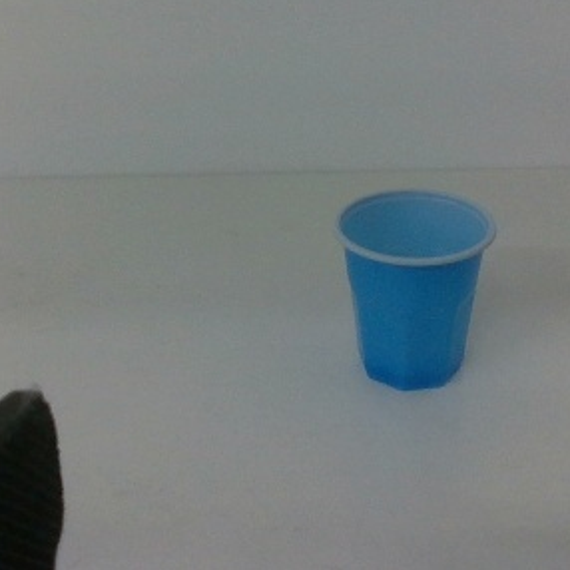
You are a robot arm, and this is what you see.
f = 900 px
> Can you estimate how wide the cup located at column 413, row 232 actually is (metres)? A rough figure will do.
Edge to edge, the cup located at column 413, row 232 spans 0.05 metres.
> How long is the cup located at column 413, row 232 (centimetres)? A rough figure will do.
In real life, the cup located at column 413, row 232 is about 9 centimetres long.
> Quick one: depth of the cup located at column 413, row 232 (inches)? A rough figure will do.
The cup located at column 413, row 232 appears at a camera distance of 17 inches.
